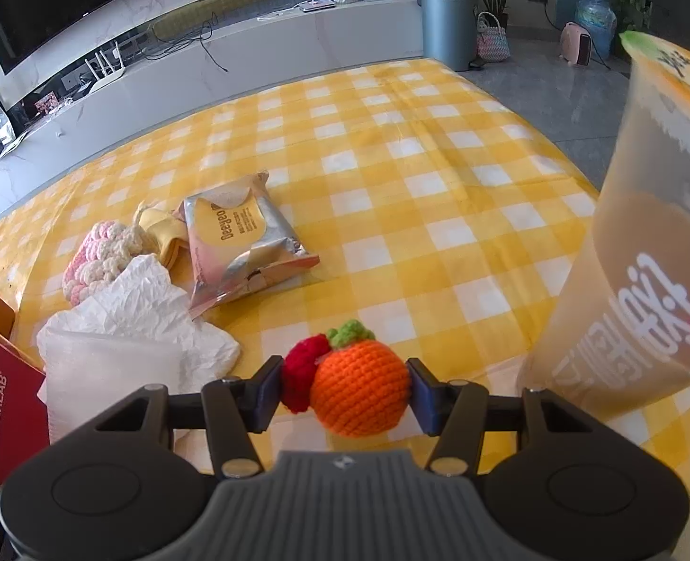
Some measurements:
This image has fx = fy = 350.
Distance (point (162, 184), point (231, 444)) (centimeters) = 32.6
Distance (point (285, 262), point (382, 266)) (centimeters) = 6.0
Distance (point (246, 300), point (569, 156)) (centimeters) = 105.6
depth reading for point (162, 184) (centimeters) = 31.6
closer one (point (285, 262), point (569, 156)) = point (285, 262)
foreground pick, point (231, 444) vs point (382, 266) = point (231, 444)
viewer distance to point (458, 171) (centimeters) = 26.2
